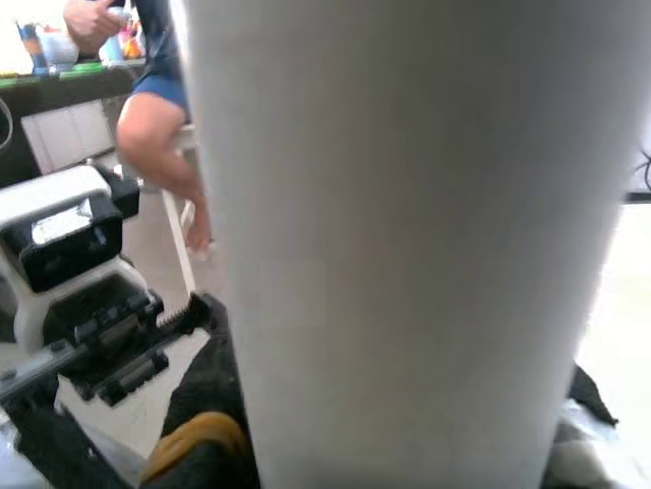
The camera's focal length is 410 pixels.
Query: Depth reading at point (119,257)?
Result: 19.3 centimetres
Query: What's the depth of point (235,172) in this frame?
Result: 5.2 centimetres
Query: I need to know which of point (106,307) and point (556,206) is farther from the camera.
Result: point (106,307)
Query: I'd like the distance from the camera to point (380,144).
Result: 4.6 centimetres
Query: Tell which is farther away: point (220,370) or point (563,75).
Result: point (220,370)
